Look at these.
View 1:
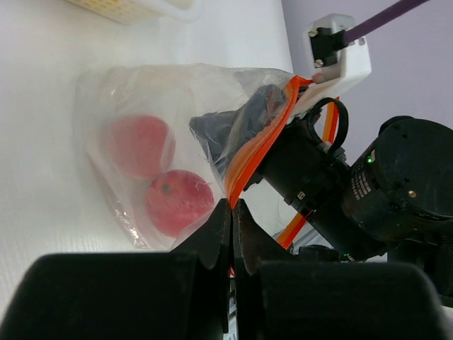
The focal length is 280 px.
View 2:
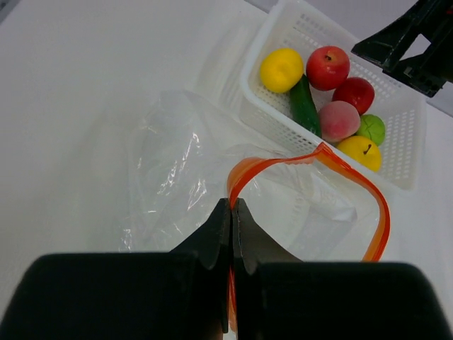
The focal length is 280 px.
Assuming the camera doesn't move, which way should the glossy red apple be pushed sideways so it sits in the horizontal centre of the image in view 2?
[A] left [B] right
A

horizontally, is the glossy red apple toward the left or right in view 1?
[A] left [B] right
A

